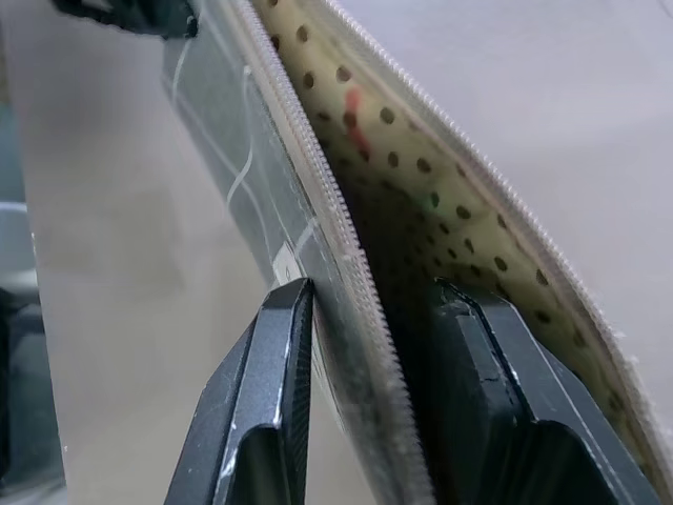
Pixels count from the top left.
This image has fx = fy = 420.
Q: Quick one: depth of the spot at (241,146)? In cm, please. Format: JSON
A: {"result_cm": 11.5}
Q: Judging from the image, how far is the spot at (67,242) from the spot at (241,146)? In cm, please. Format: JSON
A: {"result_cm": 15.1}
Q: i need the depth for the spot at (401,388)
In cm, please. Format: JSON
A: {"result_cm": 7.1}
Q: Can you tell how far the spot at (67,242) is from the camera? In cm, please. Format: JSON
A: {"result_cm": 21.4}
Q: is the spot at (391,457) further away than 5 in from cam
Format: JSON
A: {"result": false}
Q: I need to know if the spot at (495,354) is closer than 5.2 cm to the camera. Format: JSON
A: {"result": false}
